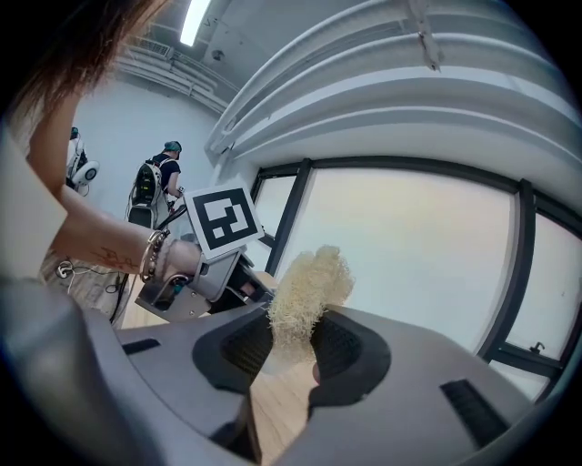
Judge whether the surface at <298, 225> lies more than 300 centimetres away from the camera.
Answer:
No
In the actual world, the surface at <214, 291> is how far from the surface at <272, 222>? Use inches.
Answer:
53.8 inches
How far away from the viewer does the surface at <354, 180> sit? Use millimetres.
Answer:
953 millimetres
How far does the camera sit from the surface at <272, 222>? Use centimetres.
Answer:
145.4 centimetres
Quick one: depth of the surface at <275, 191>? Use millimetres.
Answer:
1529 millimetres
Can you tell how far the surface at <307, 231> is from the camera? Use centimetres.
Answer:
115.4 centimetres
